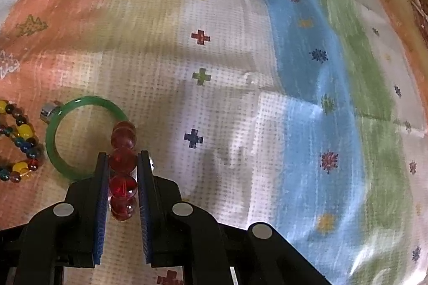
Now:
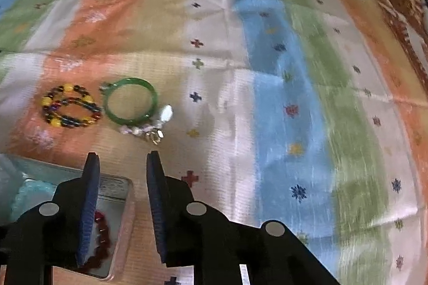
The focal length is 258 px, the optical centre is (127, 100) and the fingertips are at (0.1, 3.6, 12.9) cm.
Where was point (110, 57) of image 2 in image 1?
[61, 59]
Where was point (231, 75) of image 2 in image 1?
[253, 101]
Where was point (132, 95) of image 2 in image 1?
[93, 127]
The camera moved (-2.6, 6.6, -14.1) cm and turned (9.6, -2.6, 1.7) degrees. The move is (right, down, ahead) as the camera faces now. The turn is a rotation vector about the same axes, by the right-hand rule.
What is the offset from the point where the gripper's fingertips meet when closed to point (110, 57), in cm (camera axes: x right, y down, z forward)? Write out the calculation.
Same point in image 1: (61, 59)
Lens distortion: small
Without the rotation = (61, 59) rotated by (-9.6, 2.6, -1.7) degrees = (74, 105)
Parallax in y = 105 - 57 = 48 px
Pixels from centre = 105 - 100 = 5 px
Depth = (focal length * move down - pixels from centre * move ahead) / parallax = (258 * 6.6 - 5 * (-14.1)) / 48 = (1702.8 - (-70.5)) / 48 = 1773.3 / 48 = 36.9 cm
Right of the camera = (x - centre x) * depth / focal length = (110 - 127) * 36.9 / 258 = -2.4 cm
Down from the camera = (y - centre y) * depth / focal length = (57 - 100) * 36.9 / 258 = -6.2 cm
Offset = (right, down, depth) - fingertips = (-2.4, -6.2, 36.9) - (0.1, 3.6, 12.9) = (-2.5, -9.8, 24.0) cm
Between the fingers? no
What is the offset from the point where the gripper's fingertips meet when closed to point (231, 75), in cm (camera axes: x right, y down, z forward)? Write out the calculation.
Same point in image 1: (253, 101)
Lens distortion: large, but it has little effect on this depth
Without the rotation = (253, 101) rotated by (-9.6, 2.6, -1.7) degrees = (270, 141)
Parallax in y = 141 - 75 = 66 px
Pixels from centre = 141 - 100 = 41 px
Depth = (focal length * move down - pixels from centre * move ahead) / parallax = (258 * 6.6 - 41 * (-14.1)) / 66 = (1702.8 - (-578.1)) / 66 = 2280.9 / 66 = 34.6 cm
Right of the camera: about 14.8 cm
Down from the camera: about -3.6 cm
Offset = (right, down, depth) - fingertips = (14.8, -3.6, 34.6) - (0.1, 3.6, 12.9) = (14.7, -7.2, 21.7) cm
Between the fingers? no
